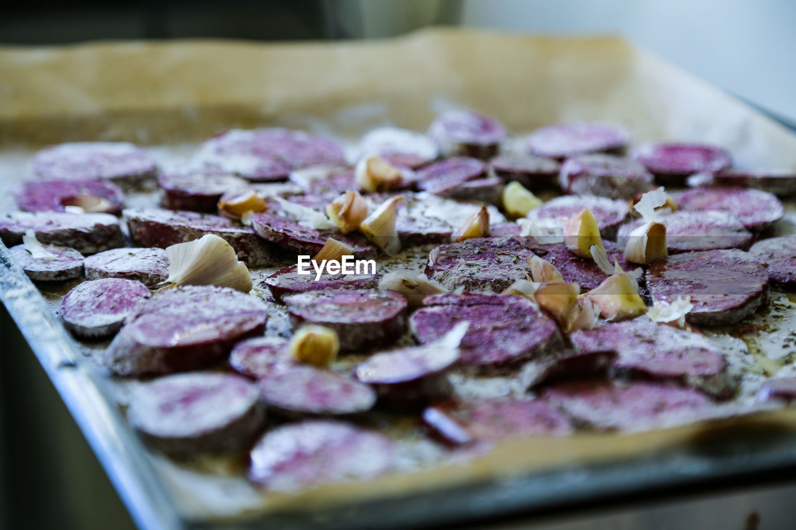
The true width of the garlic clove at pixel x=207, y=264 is 0.019 m.
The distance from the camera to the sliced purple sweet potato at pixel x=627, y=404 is 0.376 m.
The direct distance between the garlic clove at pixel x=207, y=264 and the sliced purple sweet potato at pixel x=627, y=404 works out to 0.170 m.
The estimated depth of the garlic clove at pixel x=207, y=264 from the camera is 0.455 m.
